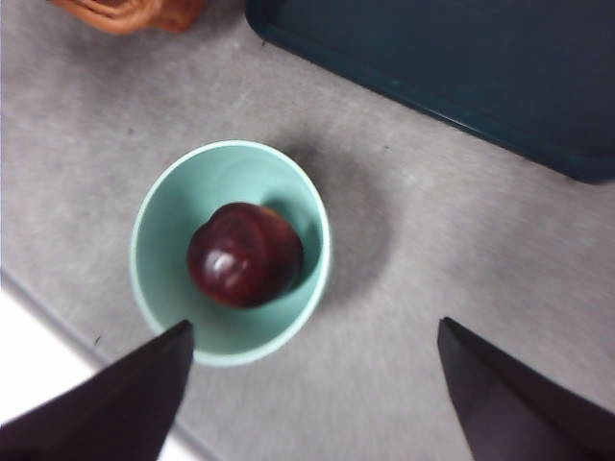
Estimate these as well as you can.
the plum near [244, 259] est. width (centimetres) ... 6
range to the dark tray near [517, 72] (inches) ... 10
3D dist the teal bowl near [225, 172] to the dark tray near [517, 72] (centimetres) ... 18
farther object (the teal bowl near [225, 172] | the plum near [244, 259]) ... teal bowl
